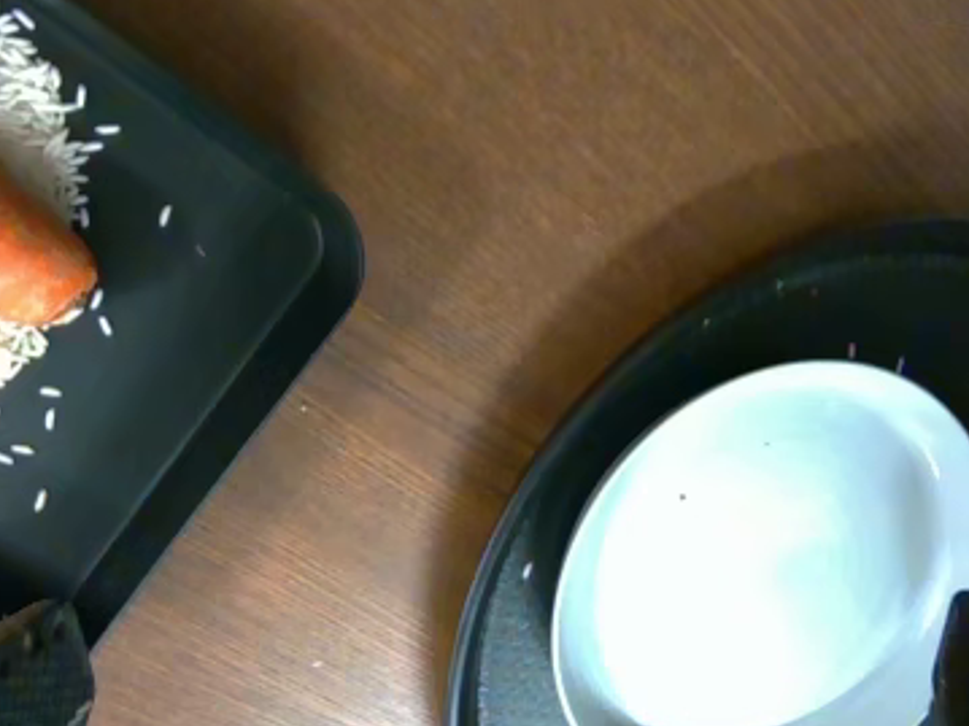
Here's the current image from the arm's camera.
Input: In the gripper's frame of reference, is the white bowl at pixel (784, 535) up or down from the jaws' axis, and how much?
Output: 151 millimeters down.
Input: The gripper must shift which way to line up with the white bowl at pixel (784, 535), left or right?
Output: Right.
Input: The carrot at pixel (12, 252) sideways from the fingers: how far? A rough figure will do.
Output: 132 millimeters to the left.
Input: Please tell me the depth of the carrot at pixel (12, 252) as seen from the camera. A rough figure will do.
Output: Approx. 227 millimeters.
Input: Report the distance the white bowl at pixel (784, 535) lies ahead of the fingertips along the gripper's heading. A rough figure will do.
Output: Approx. 205 millimeters.
